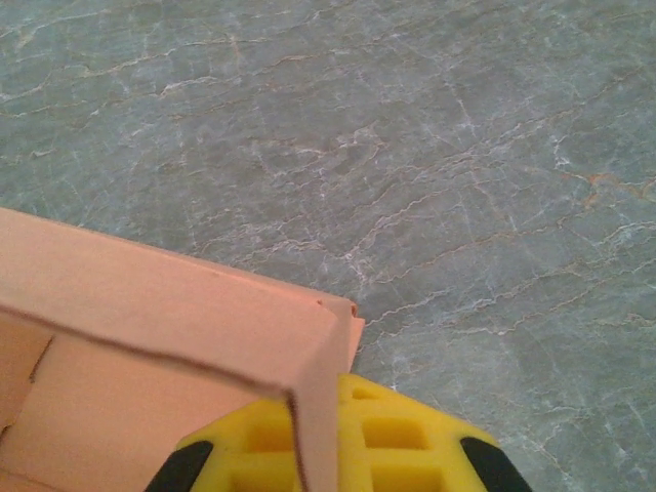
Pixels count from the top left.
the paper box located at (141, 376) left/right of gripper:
left
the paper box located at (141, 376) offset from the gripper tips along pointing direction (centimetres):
7
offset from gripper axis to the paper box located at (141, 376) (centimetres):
left by 9 and down by 7
